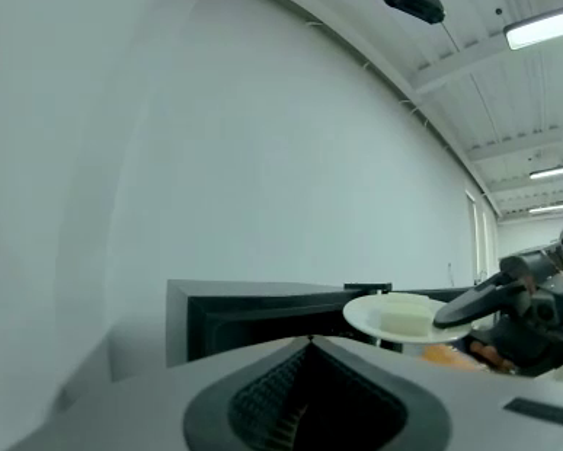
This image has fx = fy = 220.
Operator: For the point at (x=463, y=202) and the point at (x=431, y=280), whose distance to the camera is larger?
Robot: the point at (x=463, y=202)
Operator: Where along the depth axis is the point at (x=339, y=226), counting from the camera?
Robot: 3.7 ft
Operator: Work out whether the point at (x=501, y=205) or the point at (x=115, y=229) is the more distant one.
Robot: the point at (x=501, y=205)
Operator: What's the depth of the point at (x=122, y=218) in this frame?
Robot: 2.1 ft
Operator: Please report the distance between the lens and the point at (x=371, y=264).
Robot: 4.0 ft
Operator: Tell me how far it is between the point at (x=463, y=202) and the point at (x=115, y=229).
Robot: 11.9 ft
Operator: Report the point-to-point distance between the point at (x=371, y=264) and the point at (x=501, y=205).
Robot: 17.5 ft
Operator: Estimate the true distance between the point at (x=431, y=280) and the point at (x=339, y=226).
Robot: 4.1 ft
